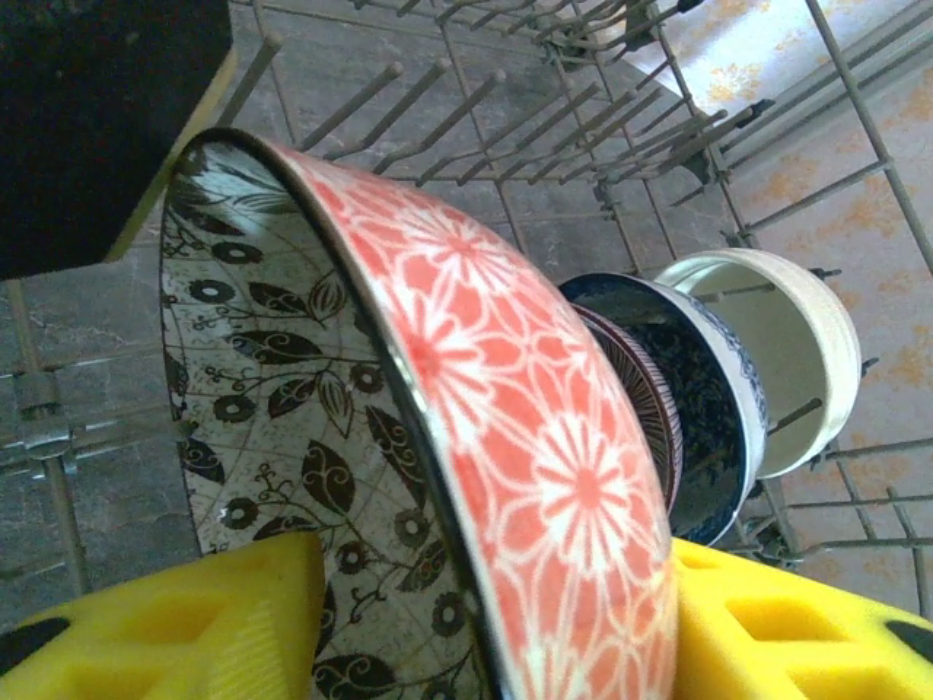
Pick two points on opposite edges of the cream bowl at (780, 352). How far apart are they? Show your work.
True span ≈ 10.6 cm
Edge pixels: (727, 248), (828, 445)
Apparent span = √((828 − 727)² + (445 − 248)²) = 221 px
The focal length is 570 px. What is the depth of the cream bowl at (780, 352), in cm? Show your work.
Distance from the camera = focal length × true span / apparent span = 570 × 10.6 / 221 = 27.3 cm
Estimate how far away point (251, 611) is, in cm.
6.7
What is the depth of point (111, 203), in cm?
7.2
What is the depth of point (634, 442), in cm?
7.0
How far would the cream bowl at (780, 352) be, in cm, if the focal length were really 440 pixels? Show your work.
Distance from the camera = focal length × true span / apparent span = 440 × 10.6 / 221 = 21.1 cm
